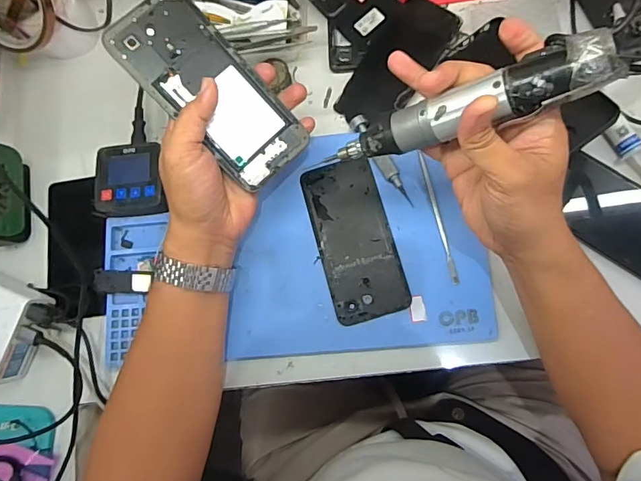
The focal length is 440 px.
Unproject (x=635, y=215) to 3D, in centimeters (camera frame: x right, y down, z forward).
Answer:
(48.9, -3.9, 64.6)

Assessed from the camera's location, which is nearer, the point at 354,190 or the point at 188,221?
the point at 188,221

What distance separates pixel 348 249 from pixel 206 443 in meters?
0.223

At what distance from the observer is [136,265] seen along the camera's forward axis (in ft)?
1.532

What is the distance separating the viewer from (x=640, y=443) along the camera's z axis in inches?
12.97

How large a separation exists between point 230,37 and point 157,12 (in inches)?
5.62

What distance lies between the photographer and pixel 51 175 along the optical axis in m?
0.513

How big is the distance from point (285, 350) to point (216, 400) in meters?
0.076

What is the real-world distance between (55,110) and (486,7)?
50.0 cm

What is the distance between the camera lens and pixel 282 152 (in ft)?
1.278

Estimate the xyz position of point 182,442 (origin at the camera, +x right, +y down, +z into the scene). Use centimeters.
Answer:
(-11.8, 17.4, 39.2)

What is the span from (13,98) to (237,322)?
38.1 cm

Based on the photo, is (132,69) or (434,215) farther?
(434,215)

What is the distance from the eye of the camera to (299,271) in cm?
44.3

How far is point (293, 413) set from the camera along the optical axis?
0.619m

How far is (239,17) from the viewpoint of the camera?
0.490 m

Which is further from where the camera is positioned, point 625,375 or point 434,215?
point 434,215

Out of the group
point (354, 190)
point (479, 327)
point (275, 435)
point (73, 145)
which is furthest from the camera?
point (275, 435)

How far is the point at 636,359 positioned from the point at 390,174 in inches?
10.29

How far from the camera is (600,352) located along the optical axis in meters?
0.316

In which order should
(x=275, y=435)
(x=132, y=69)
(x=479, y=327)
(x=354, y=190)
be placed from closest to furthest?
(x=132, y=69) → (x=479, y=327) → (x=354, y=190) → (x=275, y=435)

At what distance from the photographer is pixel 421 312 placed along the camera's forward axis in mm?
416

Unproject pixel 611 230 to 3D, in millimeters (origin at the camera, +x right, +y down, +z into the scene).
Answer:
(476, -16, 686)
